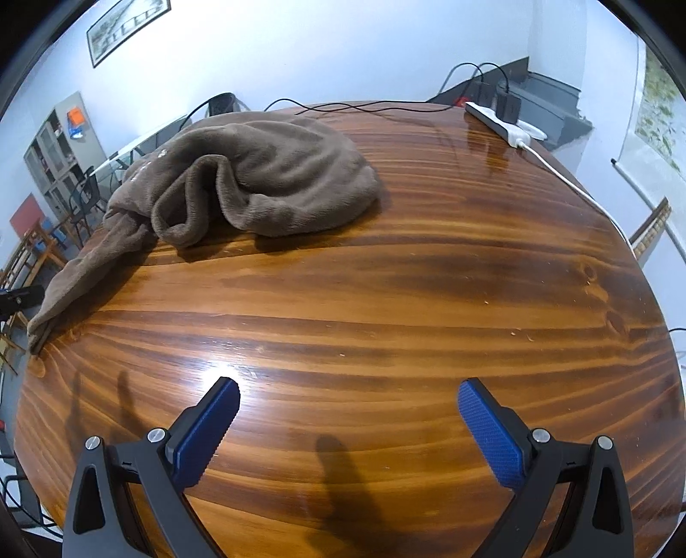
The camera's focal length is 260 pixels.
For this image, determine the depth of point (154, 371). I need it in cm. 16.6 cm
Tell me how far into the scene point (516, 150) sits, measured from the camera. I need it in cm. 29.7 cm
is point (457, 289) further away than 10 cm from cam yes
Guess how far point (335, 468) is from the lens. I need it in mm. 125 mm
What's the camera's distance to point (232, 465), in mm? 128 mm
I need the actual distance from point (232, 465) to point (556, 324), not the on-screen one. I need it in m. 0.244 m
